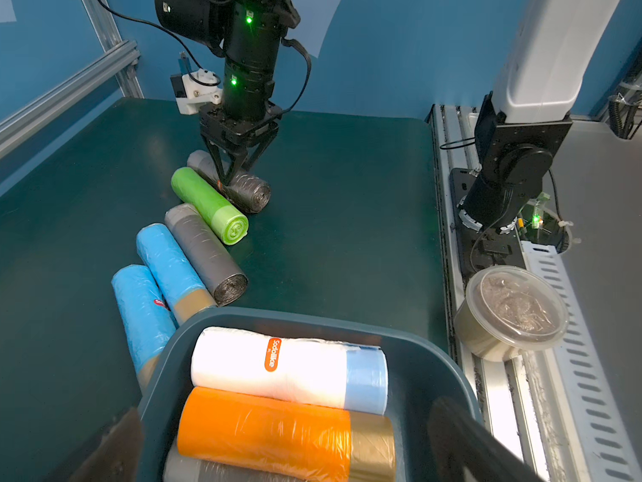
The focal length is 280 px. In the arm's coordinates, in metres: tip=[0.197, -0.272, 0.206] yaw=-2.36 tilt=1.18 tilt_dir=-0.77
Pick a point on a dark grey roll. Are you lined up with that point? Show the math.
Dark grey roll: pixel (252, 190)
Spot straight below the gripper: (288, 453)
Error right in the image ≈ -0.046 m
Error up in the image ≈ 0.290 m
Image right, in the arm's axes = (cos(yaw), sin(yaw)) = (cos(-2.36), sin(-2.36)) = (-0.710, -0.704)
Image up, in the arm's axes = (-sin(yaw), cos(yaw)) = (0.704, -0.710)
Move = error right * image right + error up * image up = -0.046 * (-0.710, -0.704) + 0.290 * (0.704, -0.710) = (0.237, -0.174) m
New position = tip + move = (0.197, -0.272) + (0.237, -0.174) = (0.434, -0.446) m
Distance to move = sqrt(0.237^2 + (-0.174)^2) = 0.294 m
Lined up (within 0.02 m)? 0.294 >= 0.02, so no
